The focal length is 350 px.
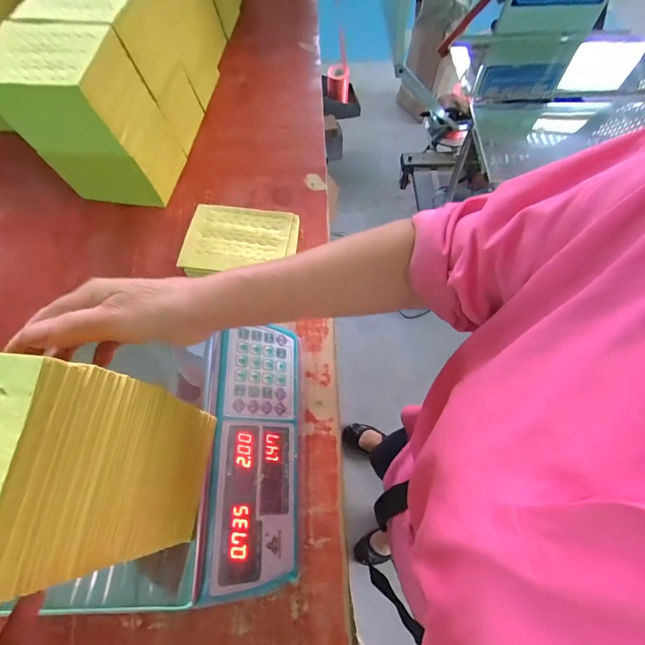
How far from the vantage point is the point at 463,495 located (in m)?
0.23

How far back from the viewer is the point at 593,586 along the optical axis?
0.15 m

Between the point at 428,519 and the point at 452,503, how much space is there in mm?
46

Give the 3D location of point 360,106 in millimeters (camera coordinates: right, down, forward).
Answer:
(190, -1113, 1855)

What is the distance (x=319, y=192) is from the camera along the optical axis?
62.4cm

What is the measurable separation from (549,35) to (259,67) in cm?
88.1

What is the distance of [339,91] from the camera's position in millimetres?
1748

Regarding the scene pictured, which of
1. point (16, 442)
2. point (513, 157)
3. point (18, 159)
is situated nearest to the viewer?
point (16, 442)

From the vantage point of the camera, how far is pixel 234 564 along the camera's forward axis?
342 mm

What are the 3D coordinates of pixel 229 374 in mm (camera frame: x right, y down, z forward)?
(-110, 61, 411)

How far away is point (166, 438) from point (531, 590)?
10.40 inches

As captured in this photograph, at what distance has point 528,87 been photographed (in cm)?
119.8

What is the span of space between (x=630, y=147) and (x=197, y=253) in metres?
0.49

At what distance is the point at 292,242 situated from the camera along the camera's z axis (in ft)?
1.82

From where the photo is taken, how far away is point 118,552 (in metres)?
0.23

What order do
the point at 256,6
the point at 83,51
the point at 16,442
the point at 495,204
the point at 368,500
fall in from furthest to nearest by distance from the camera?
1. the point at 368,500
2. the point at 256,6
3. the point at 83,51
4. the point at 495,204
5. the point at 16,442

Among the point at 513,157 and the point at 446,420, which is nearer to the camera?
the point at 446,420

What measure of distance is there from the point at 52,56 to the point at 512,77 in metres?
1.24

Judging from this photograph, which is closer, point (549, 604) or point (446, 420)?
point (549, 604)

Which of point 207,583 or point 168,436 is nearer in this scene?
point 168,436

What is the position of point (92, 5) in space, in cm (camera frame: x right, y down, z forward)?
(-31.4, -43.1, 48.6)

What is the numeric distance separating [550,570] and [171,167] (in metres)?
0.71

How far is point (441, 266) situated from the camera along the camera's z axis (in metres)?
0.32
